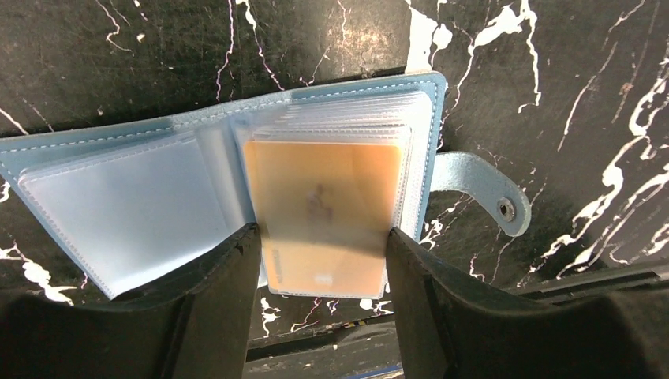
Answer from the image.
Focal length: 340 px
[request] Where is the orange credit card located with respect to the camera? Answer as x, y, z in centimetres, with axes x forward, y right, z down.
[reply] 12.5, -0.2, -0.3
